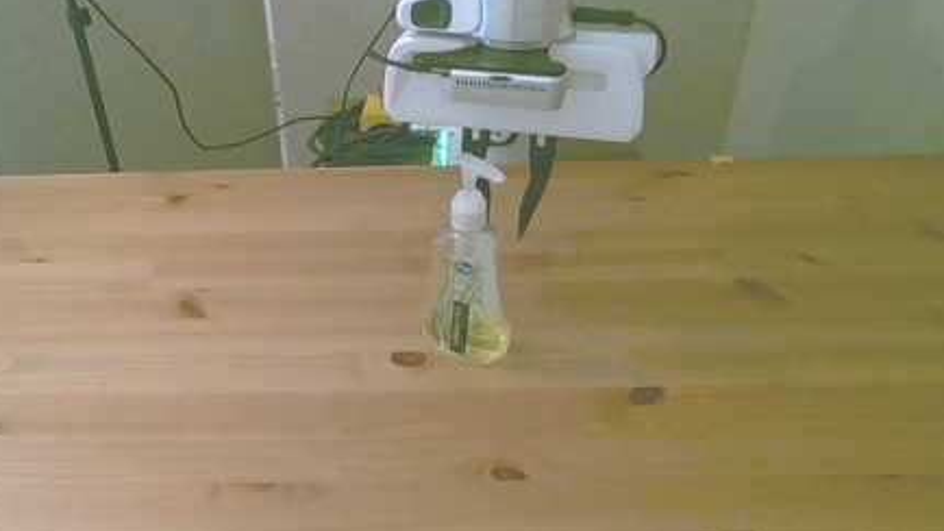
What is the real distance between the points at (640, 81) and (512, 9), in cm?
10.9
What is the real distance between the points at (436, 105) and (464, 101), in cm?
2.3
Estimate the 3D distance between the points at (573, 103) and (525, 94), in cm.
3.6
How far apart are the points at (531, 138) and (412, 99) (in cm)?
9.8
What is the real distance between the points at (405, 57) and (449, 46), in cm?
3.8
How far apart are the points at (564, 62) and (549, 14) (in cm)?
4.4
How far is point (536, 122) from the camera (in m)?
0.650
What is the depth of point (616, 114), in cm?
62.9
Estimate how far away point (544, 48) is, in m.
0.622
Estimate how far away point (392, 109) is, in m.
0.679
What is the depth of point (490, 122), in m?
0.661
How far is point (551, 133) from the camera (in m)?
0.659
